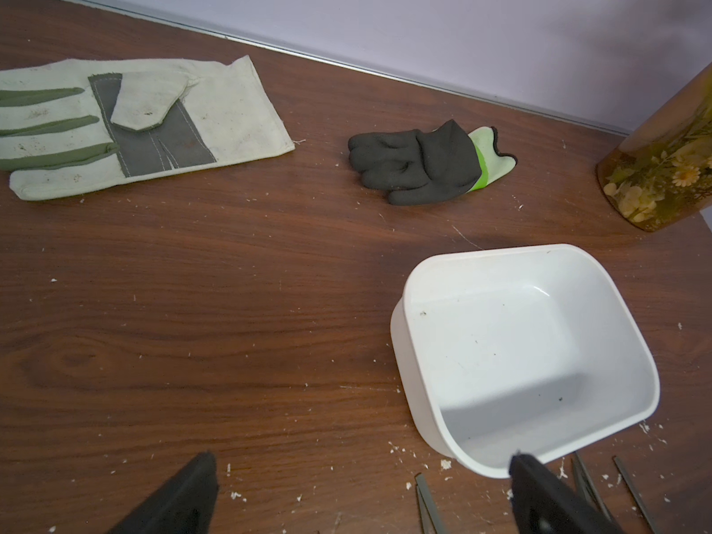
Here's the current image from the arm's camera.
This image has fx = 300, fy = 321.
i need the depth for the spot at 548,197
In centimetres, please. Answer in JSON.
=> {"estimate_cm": 45.0}
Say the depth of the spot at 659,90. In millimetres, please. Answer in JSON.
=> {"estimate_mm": 540}
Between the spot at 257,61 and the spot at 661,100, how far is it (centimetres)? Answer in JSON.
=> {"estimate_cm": 69.4}
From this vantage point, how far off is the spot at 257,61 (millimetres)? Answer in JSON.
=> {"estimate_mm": 403}
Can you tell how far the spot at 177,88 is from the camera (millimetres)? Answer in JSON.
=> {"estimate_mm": 335}
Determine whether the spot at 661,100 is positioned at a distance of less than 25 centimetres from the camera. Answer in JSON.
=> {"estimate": false}
